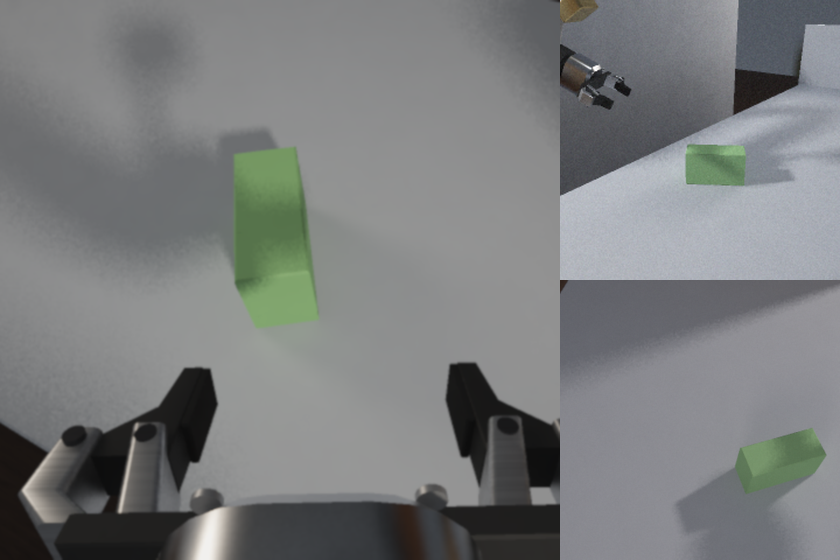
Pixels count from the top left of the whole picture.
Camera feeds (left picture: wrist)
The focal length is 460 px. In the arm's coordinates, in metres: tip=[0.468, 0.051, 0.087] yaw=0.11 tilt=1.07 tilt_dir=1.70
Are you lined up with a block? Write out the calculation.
Block: at (272, 238)
Spot straight below the gripper: (350, 477)
Offset right in the picture ≈ -0.041 m
Offset up in the picture ≈ 0.121 m
Picture right, in the arm's axes = (cos(yaw), sin(yaw)) = (cos(0.11), sin(0.11)) = (0.994, 0.110)
Picture up, in the arm's axes = (-sin(yaw), cos(yaw)) = (-0.110, 0.994)
Move = offset right * picture right + offset up * picture up = -0.041 * (0.994, 0.110) + 0.121 * (-0.110, 0.994) = (-0.054, 0.116) m
Goal = tip + move = (0.468, 0.051) + (-0.054, 0.116) = (0.414, 0.167) m
Length of the move = sqrt((-0.054)^2 + 0.116^2) = 0.128 m
Lined up (within 0.02 m)? 0.128 >= 0.02, so no
